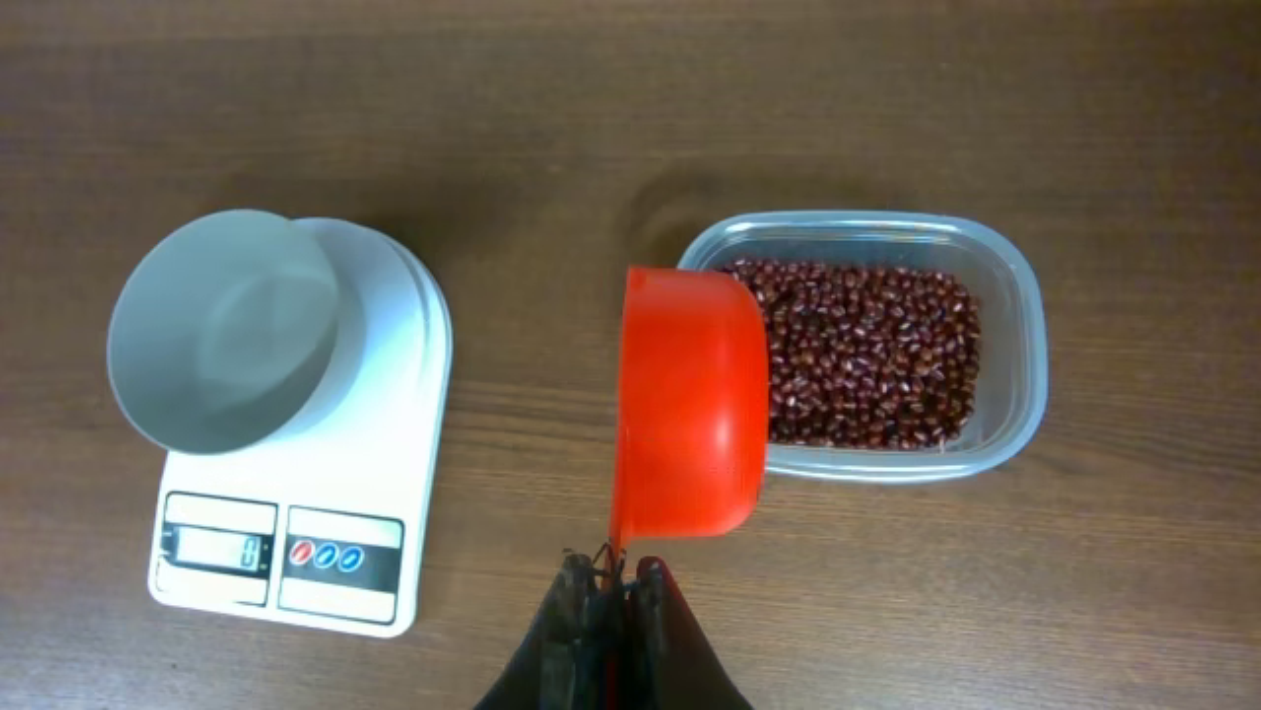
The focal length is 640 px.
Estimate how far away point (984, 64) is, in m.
0.381
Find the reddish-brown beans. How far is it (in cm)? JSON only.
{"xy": [865, 355], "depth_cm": 30.0}
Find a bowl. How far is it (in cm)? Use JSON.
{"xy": [219, 324], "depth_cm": 35.0}
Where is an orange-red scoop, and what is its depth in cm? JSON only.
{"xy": [688, 403], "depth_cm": 9.4}
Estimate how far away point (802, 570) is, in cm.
33.1
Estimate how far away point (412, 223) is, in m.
0.398
